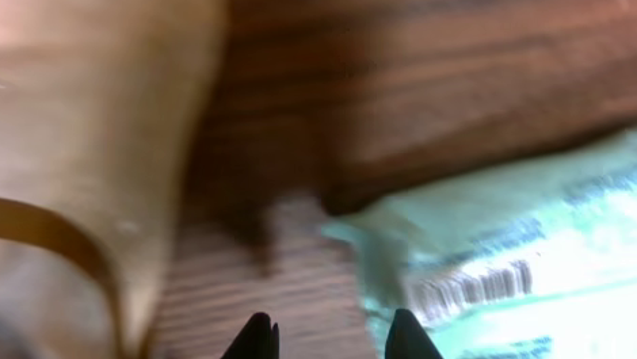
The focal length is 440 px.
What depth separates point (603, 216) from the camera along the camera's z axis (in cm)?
7.7

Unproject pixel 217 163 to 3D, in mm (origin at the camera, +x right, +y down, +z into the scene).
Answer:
(-22, -4, 95)

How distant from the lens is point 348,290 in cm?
11.0

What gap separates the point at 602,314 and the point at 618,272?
0.033 feet

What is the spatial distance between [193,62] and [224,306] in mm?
60

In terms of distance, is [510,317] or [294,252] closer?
[510,317]

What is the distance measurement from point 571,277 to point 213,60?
0.263ft

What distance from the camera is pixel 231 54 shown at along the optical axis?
0.09 m

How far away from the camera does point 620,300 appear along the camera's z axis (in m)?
0.08

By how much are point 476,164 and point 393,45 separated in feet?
0.11

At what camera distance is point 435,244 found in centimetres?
8.0

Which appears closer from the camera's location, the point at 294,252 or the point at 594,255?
the point at 594,255

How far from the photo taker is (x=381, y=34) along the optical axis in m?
0.09

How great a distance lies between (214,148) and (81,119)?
0.03 m

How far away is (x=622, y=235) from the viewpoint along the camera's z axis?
0.08 m

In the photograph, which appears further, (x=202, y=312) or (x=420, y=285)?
(x=202, y=312)

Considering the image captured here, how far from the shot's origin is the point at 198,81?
0.290ft

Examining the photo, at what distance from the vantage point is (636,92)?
94 millimetres

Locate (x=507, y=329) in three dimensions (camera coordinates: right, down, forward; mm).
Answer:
(37, 30, 86)

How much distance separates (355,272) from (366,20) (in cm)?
5.9

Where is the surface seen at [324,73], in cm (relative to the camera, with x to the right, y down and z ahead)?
(0.1, -2.1, 8.9)
